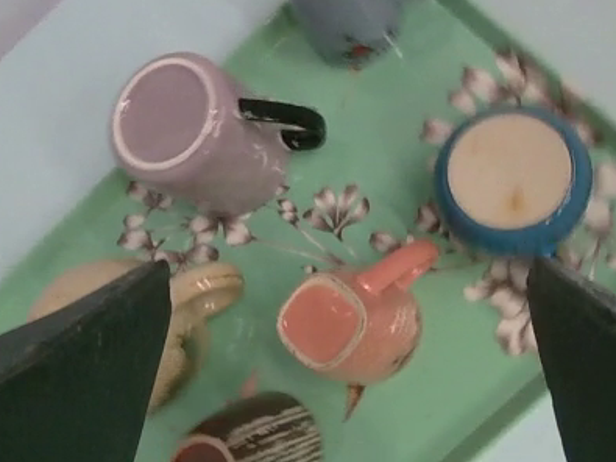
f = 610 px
Query: If you crop this photo from the top edge downward, is the purple mug the last of the two to be cut away, compared with the brown striped cup?
Result: No.
Query: With scissors working up from the picture's bottom, which of the brown striped cup or the purple mug do they reach first?
Result: The brown striped cup.
